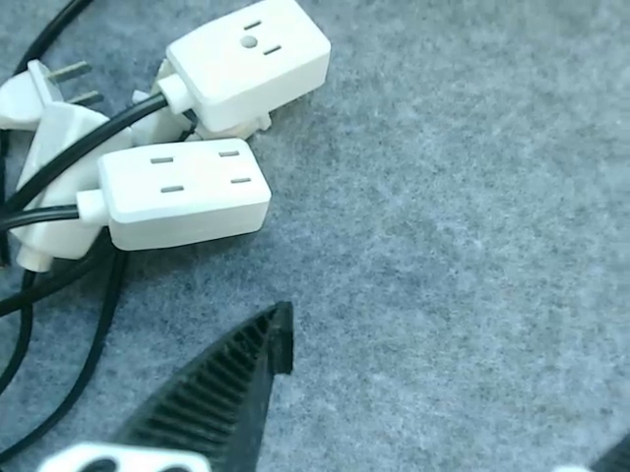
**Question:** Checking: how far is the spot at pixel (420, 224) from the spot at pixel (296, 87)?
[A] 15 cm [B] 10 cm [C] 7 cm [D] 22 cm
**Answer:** [C]

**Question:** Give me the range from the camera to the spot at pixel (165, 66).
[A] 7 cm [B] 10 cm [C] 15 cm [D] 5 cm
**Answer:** [C]

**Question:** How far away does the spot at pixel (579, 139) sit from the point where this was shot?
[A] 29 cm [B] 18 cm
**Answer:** [B]

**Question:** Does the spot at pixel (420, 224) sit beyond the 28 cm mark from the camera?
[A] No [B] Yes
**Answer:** [A]

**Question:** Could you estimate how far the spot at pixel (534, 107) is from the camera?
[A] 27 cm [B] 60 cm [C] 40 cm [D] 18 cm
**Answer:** [D]

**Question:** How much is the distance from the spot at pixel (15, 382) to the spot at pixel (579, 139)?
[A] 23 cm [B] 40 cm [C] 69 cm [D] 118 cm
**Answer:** [A]

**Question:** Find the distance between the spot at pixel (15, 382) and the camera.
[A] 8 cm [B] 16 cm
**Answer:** [B]

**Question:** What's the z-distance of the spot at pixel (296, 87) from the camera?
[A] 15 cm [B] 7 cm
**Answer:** [A]

